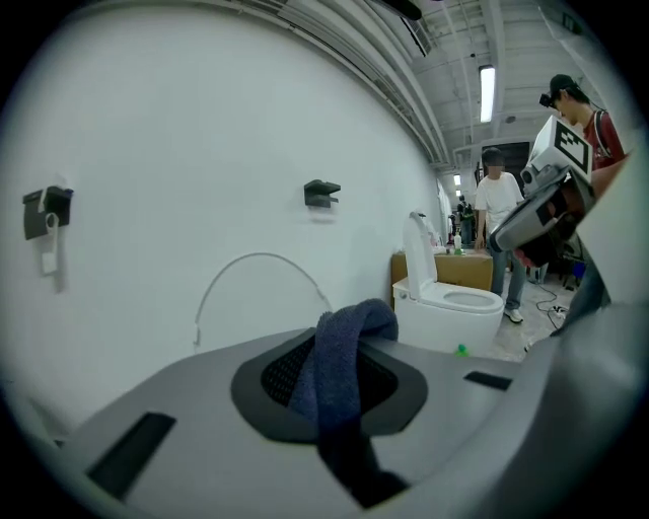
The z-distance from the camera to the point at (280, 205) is 617 millimetres.
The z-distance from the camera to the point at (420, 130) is 2040 millimetres.
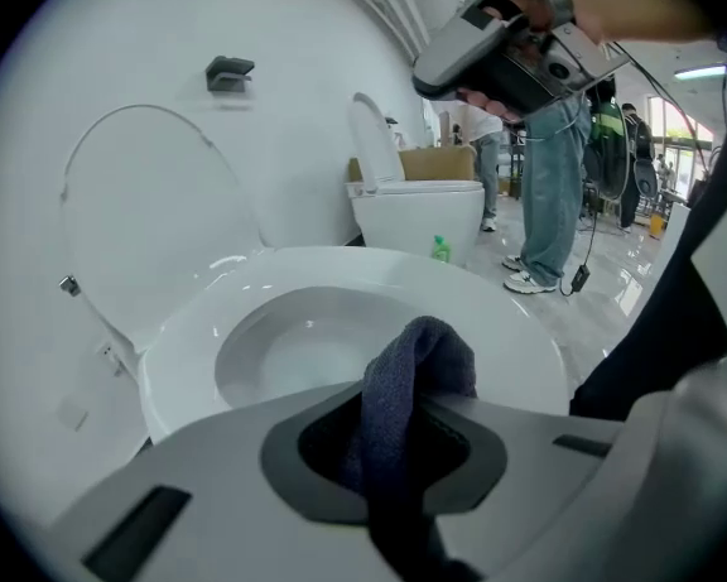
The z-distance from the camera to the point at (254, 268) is 318 millimetres.
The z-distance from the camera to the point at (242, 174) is 617 millimetres.
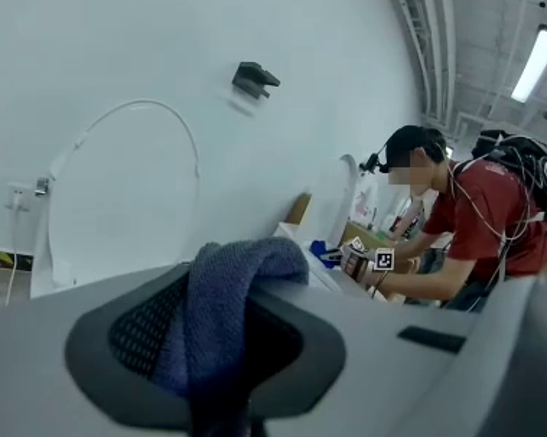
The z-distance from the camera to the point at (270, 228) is 1555 millimetres.
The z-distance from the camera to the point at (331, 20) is 954 millimetres.
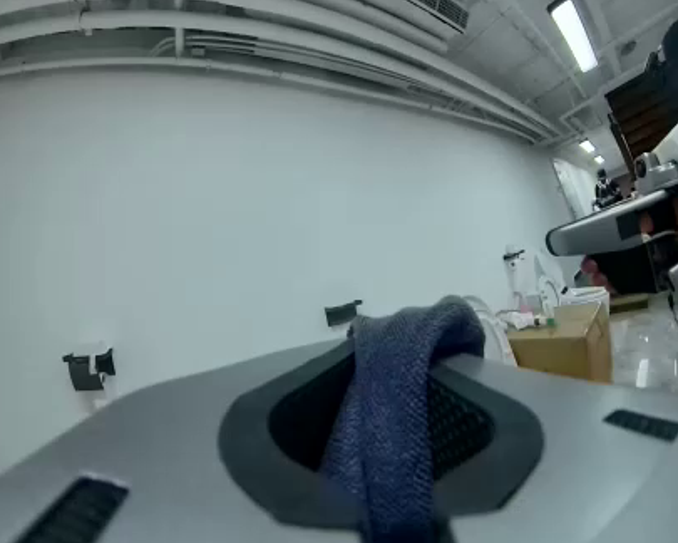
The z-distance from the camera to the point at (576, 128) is 2738 millimetres.
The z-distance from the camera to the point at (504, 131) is 2749 millimetres.
